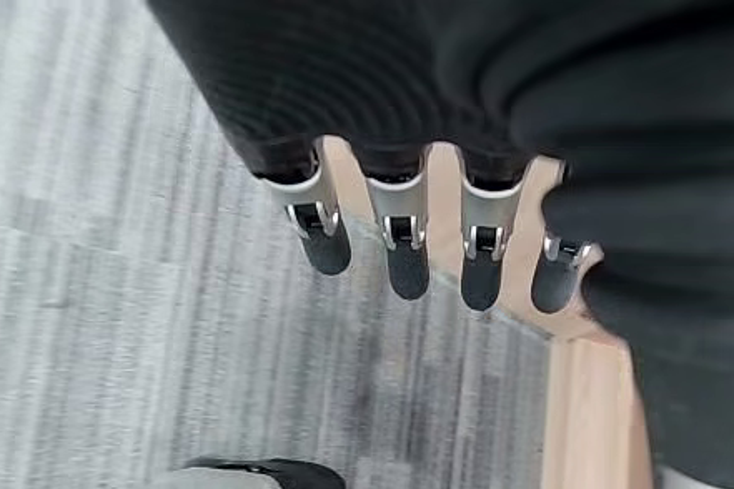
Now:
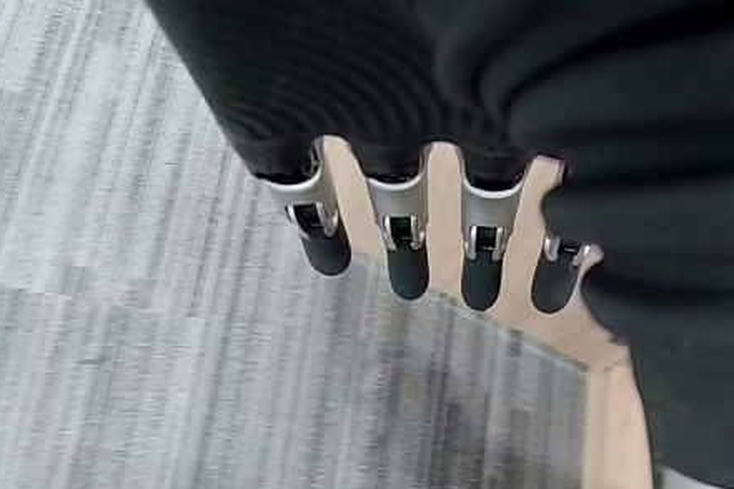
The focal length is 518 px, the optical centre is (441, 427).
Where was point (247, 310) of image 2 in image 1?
[222, 259]
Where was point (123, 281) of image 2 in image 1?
[86, 218]
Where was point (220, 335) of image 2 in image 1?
[196, 284]
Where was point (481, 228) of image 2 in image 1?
on the gripper
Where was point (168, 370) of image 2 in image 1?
[141, 319]
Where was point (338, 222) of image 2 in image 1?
on the gripper
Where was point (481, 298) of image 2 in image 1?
on the gripper
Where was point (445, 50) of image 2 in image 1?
on the gripper
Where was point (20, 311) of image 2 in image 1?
out of view
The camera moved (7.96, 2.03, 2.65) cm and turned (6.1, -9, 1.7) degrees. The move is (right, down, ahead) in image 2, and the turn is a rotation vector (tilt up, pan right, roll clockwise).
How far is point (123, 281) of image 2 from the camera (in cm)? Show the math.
Match in image 1: (86, 218)
Lens distortion: small
With the camera's turn undone = (86, 218) rotated by (-6.1, 9, -1.7) degrees = (200, 303)
Parallax in x = 200 − 123 = 77 px
Pixels from centre = 200 − 441 = -241 px
Depth = (focal length × move right − pixels from centre × move ahead) ÷ parallax = (518 × 7.96 − (-241) × 2.65) ÷ 77 = (4123.28 − (-638.65)) ÷ 77 = 4761.93 ÷ 77 = 61.8 cm
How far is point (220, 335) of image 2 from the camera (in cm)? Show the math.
Match in image 1: (196, 284)
Lens distortion: small
With the camera's turn undone = (196, 284) rotated by (-6.1, 9, -1.7) degrees = (291, 354)
Parallax in x = 291 − 220 = 71 px
Pixels from centre = 291 − 441 = -150 px
Depth = (focal length × move right − pixels from centre × move ahead) ÷ parallax = (518 × 7.96 − (-150) × 2.65) ÷ 71 = (4123.28 − (-397.5)) ÷ 71 = 4520.78 ÷ 71 = 63.7 cm
